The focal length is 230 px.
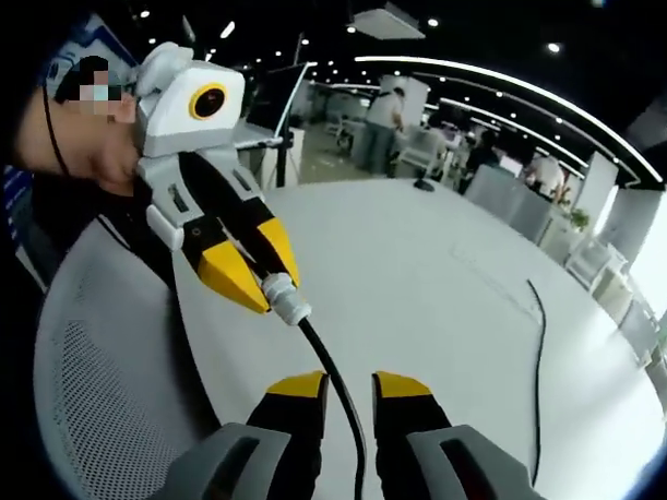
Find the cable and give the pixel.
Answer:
(331, 367)

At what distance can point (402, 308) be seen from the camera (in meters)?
0.35

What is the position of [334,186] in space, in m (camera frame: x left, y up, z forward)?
(-0.003, 0.212, 0.748)

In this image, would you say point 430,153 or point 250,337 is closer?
point 250,337

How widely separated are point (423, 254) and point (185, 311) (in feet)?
1.54

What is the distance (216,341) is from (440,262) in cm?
45.6

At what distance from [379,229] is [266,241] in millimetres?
429

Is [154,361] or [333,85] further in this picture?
[333,85]

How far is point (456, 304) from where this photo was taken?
1.221 feet

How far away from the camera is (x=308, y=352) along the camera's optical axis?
0.26m

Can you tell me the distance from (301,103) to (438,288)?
5.31 m

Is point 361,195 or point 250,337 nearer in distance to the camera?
point 250,337

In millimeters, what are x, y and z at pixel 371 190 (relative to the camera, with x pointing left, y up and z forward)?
(-131, 206, 772)

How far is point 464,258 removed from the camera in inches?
20.22

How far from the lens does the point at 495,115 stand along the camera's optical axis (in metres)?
3.38

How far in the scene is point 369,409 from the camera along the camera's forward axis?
0.21m

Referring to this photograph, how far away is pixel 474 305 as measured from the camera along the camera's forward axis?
14.79 inches

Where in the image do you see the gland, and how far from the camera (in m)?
(285,297), 0.129 m

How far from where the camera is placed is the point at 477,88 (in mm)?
3354
